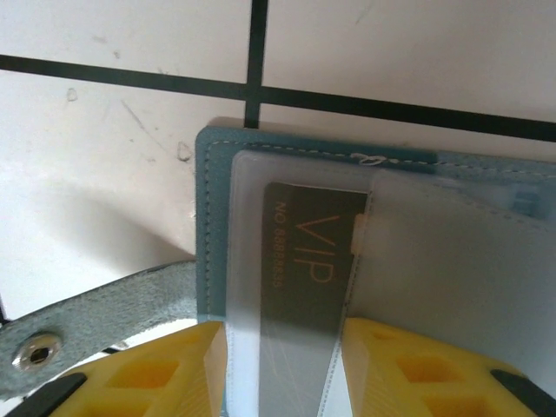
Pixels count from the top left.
Q1. how about the dark credit card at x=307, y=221, up or down from the gripper's centerline in the gripper cam? Reply in plain English.
A1. Needs to go up.

